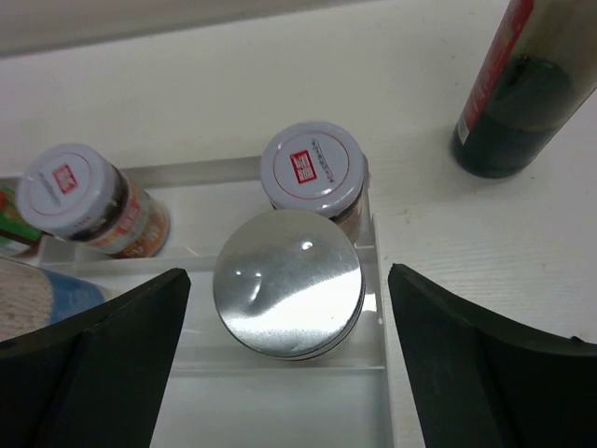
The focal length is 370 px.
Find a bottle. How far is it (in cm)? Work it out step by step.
Location: (537, 75)
Edge pixels: (483, 65), (578, 106)
Apparent span = √((578 - 483)² + (106 - 65)²) = 103 px
Actual span ≈ 5.9 cm
Distance from the camera = focal length × actual span / apparent span = 370 × 5.9 / 103 = 21.2 cm
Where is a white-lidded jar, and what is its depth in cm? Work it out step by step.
Location: (313, 163)
Edge pixels: (266, 149), (362, 191)
Apparent span = √((362 - 266)² + (191 - 149)²) = 105 px
Actual span ≈ 6.3 cm
Distance from the camera = focal length × actual span / apparent span = 370 × 6.3 / 105 = 22.2 cm
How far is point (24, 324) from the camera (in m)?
0.190
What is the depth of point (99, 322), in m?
0.090
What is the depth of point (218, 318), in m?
0.288
